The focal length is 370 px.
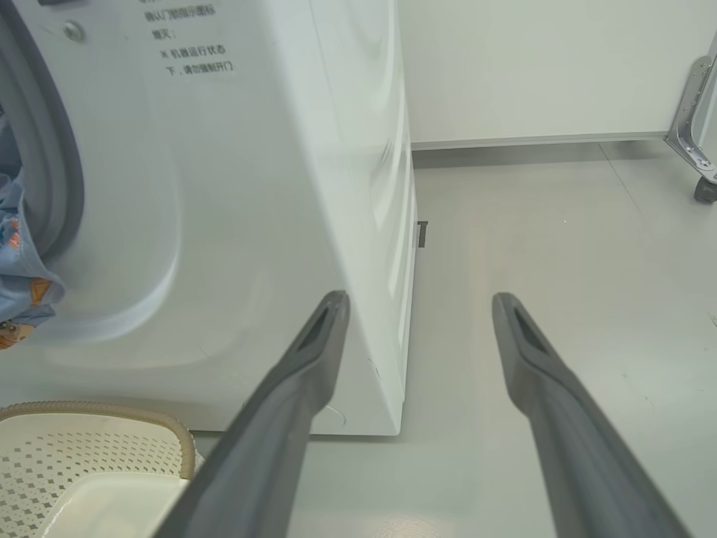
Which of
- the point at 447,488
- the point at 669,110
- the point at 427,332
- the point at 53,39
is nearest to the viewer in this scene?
the point at 53,39

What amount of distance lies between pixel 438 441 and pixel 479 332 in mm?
177

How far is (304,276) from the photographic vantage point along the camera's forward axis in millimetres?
245

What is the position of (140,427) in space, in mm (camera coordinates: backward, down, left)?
(-395, 162, 222)

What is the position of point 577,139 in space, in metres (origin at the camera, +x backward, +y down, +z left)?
(-0.766, -0.292, -0.489)

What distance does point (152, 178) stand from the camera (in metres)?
0.222

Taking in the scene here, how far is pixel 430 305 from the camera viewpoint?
0.600 m

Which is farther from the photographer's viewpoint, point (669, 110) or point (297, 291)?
point (669, 110)

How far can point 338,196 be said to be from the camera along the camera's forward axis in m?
0.224

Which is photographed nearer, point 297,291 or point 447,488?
point 297,291

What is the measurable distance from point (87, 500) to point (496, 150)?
39.97 inches

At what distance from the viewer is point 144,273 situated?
28.6 cm

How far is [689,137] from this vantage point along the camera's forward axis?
2.325ft

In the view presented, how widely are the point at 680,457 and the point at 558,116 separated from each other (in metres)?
0.660

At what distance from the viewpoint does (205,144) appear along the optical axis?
0.607 ft

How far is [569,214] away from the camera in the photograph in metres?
0.700

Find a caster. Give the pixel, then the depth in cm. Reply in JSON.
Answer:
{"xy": [708, 190], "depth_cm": 64.1}

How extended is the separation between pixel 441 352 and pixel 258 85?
1.491 ft
